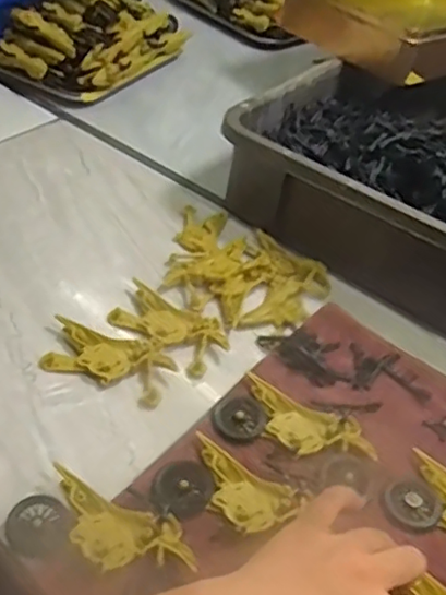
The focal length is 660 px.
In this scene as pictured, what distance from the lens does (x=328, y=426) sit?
482 mm

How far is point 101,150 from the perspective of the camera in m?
0.73

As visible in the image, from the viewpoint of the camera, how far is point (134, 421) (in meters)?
0.47

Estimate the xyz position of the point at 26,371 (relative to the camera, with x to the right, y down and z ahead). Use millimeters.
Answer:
(-149, 56, 485)

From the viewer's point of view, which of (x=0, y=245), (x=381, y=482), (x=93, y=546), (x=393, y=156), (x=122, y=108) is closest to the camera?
(x=93, y=546)

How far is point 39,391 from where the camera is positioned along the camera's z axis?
0.47m

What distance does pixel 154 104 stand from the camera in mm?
850

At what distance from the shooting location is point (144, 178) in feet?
2.31

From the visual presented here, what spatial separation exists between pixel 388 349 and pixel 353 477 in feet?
0.46

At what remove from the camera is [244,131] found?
24.67 inches

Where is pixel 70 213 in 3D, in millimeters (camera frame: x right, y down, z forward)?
(-151, -83, 640)

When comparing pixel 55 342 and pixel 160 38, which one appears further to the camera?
pixel 160 38

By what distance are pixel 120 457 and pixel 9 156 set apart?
39.5 centimetres

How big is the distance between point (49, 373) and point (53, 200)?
23.1 cm

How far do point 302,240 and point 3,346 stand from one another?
0.30 metres

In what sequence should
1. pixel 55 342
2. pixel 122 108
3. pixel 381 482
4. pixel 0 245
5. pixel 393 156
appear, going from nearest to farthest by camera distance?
1. pixel 381 482
2. pixel 55 342
3. pixel 0 245
4. pixel 393 156
5. pixel 122 108

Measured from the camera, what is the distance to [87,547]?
14.87 inches

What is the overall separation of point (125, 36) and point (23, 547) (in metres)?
0.65

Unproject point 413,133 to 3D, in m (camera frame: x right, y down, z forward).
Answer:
(0.195, -0.169, 0.716)

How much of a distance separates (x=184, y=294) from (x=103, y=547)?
24.7 centimetres

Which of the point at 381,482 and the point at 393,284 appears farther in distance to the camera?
the point at 393,284

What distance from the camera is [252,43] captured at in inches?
39.65

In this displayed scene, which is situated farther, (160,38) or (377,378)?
(160,38)
